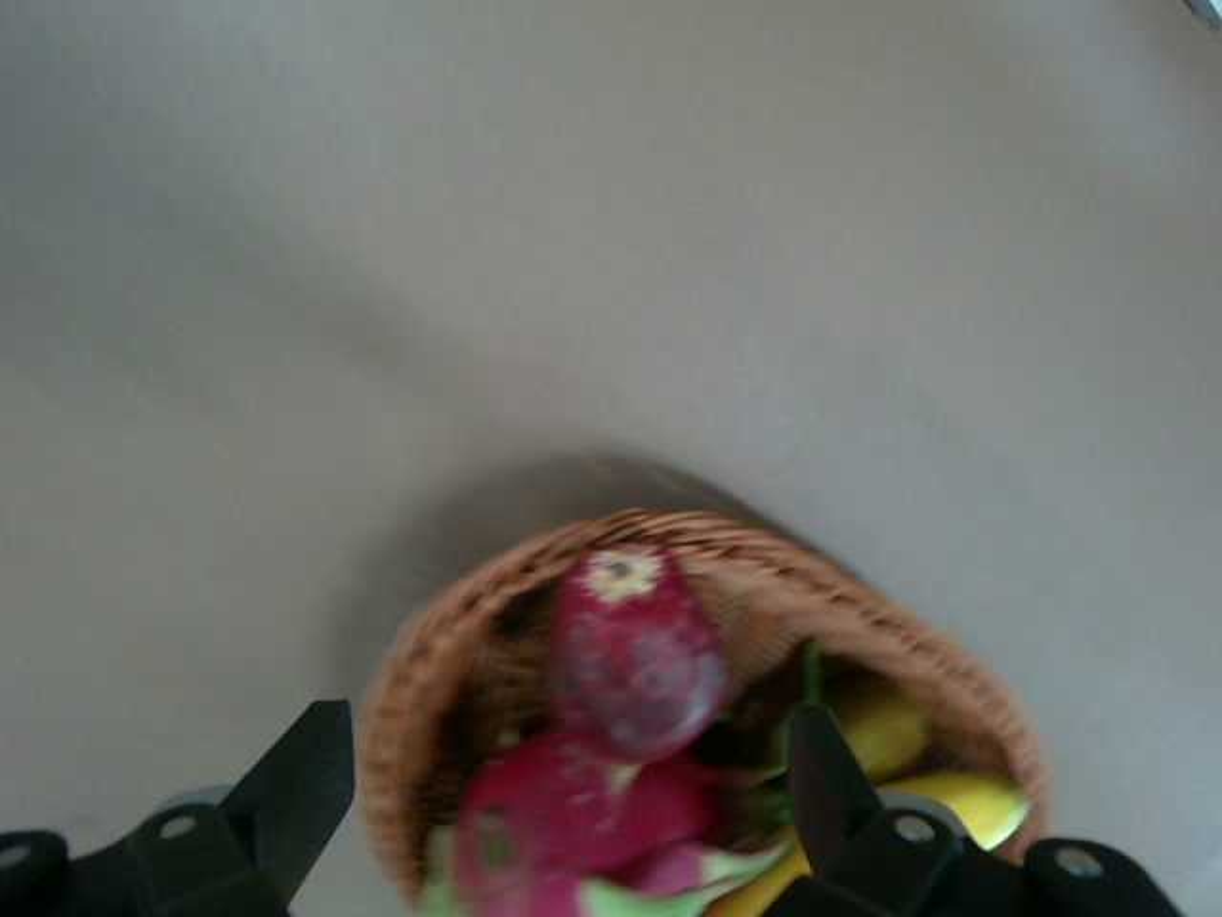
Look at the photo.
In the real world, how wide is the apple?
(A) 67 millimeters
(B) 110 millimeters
A
